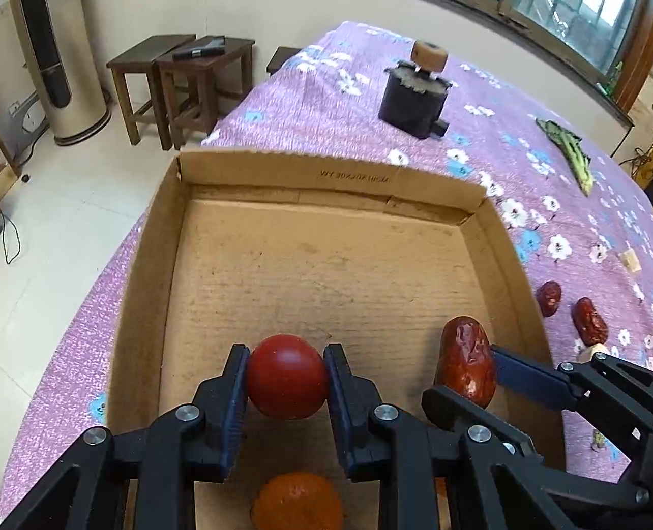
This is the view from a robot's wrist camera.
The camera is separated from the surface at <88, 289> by 33.4 inches.
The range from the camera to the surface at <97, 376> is 4.5 inches.
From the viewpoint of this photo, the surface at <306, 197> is 7.3 inches away.
